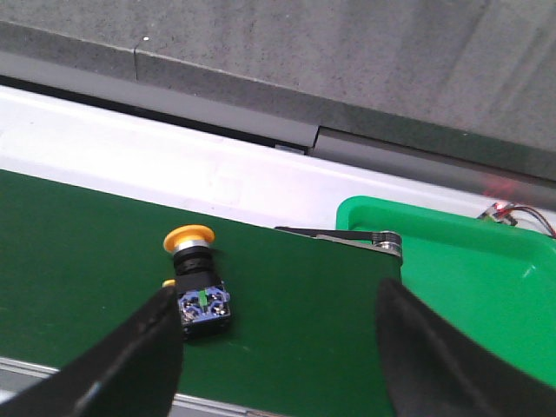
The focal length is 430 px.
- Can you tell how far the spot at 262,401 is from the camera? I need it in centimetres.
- Approximately 28.2 cm
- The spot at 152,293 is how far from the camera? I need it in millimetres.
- Approximately 318 mm
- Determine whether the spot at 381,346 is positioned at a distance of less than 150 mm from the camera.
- Yes
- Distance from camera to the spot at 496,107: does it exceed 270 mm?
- Yes
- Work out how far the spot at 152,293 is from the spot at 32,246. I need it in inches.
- Approximately 3.9 in
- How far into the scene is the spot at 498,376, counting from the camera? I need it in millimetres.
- Approximately 69 mm
